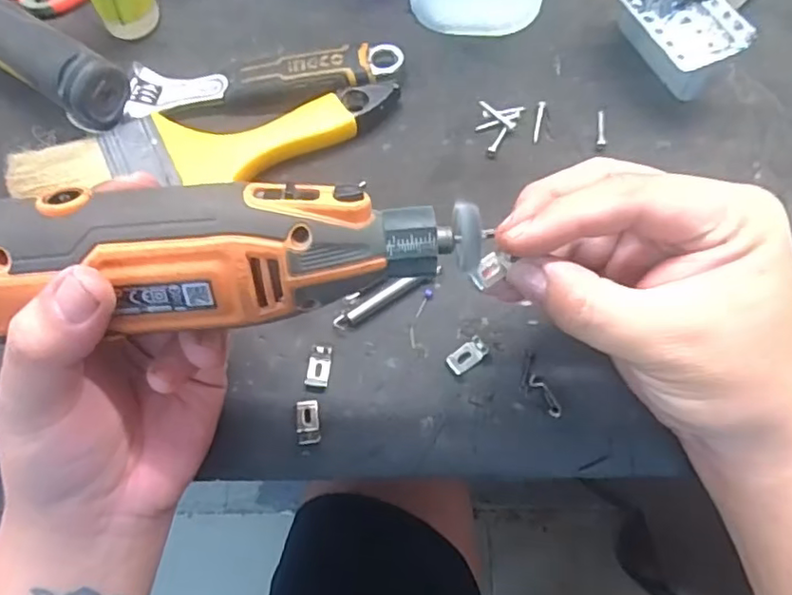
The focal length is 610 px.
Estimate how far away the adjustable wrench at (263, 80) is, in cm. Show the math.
Opposite edges: (129, 90), (400, 67)
True size across the view ≈ 16.7 cm
Size in pixels = √((400 − 129)² + (90 − 67)²) = 272 px
Depth = focal length × true size / size in pixels = 610 × 16.7 / 272 = 37.5 cm
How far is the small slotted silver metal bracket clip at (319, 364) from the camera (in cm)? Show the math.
Opposite edges: (322, 345), (315, 388)
True size across the view ≈ 2.2 cm
Size in pixels = √((322 − 315)² + (388 − 345)²) = 44 px
Depth = focal length × true size / size in pixels = 610 × 2.2 / 44 = 30.5 cm
